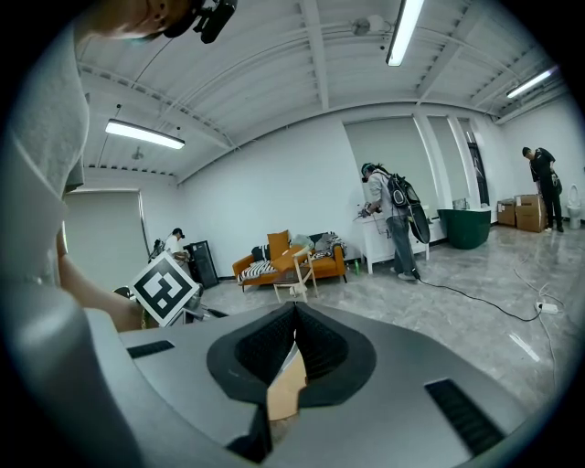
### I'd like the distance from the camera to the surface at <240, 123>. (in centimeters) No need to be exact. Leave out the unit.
198

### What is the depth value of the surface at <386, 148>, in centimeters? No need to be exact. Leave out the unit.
192

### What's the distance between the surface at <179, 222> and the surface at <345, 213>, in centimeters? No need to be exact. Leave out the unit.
376

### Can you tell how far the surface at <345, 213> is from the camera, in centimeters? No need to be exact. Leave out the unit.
219

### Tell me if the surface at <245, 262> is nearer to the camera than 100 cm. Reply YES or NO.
NO

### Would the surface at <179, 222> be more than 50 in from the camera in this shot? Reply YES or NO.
YES

